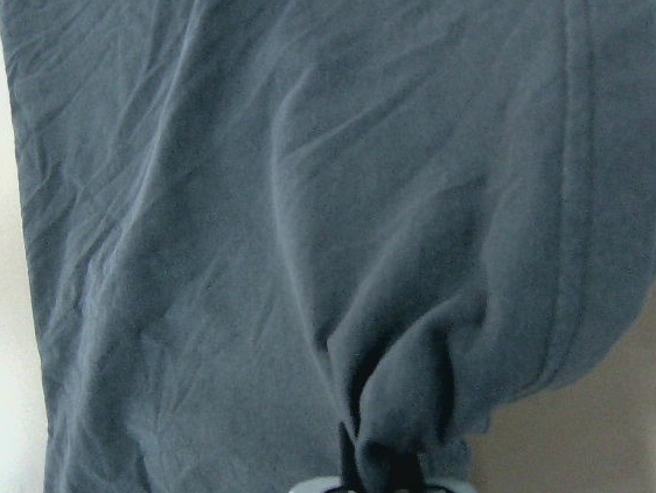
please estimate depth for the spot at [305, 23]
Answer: Approximately 23.6 cm
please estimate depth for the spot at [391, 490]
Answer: Approximately 12.2 cm
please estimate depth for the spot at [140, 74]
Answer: Approximately 30.4 cm
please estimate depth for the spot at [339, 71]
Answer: Approximately 22.2 cm
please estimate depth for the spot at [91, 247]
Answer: Approximately 30.3 cm
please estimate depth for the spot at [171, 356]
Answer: Approximately 26.1 cm
